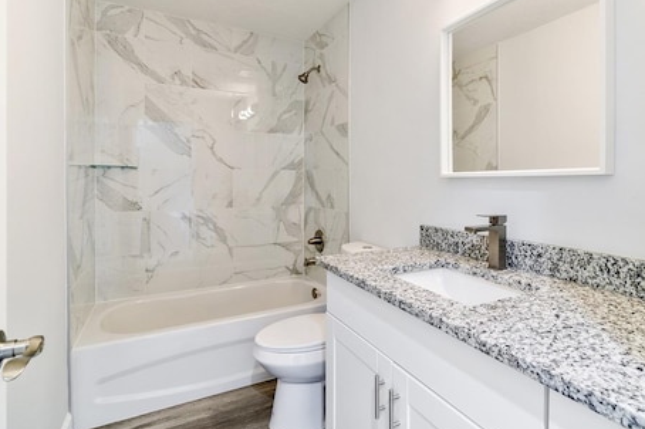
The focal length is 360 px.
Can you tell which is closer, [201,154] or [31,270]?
[31,270]

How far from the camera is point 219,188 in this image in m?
2.84

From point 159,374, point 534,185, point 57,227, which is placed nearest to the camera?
point 534,185

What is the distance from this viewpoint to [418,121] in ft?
5.50

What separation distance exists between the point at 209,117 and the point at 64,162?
1.18 m

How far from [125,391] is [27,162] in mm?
1335

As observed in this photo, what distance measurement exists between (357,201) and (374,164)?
0.99ft

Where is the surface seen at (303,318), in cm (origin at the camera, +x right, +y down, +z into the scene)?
(-9, 57, 208)

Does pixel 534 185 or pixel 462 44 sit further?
pixel 462 44

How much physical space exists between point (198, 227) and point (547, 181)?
7.79 ft

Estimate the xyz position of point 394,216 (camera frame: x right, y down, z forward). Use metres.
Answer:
(0.40, 0.00, 1.92)

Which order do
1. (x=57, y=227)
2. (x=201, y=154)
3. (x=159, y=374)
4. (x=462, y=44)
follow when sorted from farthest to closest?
(x=201, y=154)
(x=159, y=374)
(x=57, y=227)
(x=462, y=44)

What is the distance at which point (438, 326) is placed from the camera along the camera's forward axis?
33.3 inches

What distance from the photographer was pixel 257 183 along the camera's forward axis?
2963mm

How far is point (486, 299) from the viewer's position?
3.95ft

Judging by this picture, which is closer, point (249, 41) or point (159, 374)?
point (159, 374)

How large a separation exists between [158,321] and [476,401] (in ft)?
7.69

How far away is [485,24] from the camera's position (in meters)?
1.29

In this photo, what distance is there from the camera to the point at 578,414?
0.58 metres

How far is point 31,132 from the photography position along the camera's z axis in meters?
1.30

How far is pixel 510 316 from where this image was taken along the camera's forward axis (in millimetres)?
824

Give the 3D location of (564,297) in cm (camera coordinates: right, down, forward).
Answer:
(65, 22, 92)

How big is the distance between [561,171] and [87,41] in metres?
2.63
